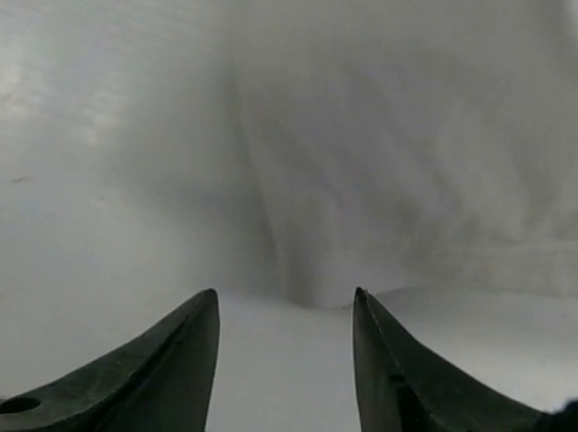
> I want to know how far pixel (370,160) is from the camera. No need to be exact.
18 cm
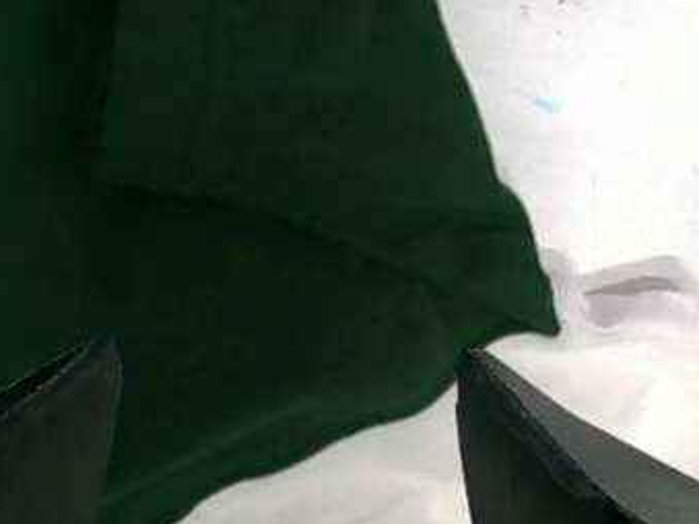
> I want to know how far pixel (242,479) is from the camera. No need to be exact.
24 cm
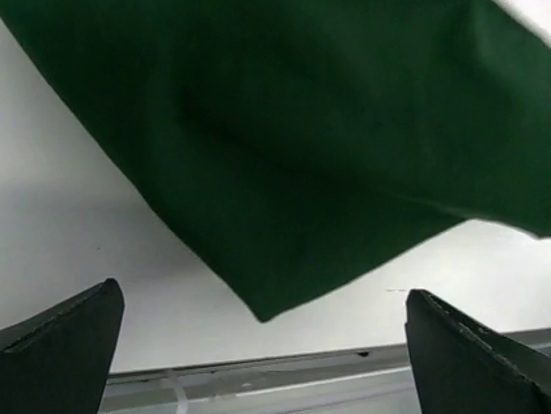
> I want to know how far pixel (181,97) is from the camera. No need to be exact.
16 cm
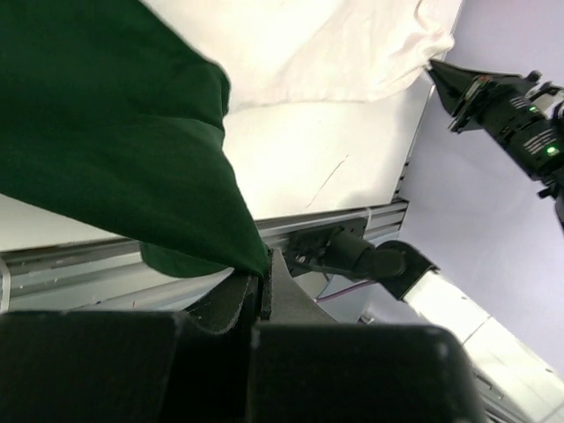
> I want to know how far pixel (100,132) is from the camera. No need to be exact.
21 cm
